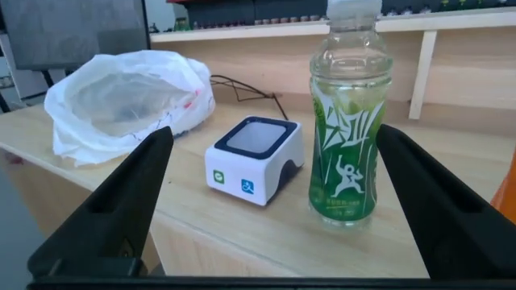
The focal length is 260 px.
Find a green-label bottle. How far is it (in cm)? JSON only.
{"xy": [348, 121], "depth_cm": 21.5}
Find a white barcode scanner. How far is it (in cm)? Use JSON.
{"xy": [254, 159], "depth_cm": 31.4}
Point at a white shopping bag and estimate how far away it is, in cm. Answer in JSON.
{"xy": [125, 100], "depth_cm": 66.6}
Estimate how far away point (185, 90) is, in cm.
65.4
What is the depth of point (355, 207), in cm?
26.2
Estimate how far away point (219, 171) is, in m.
0.34
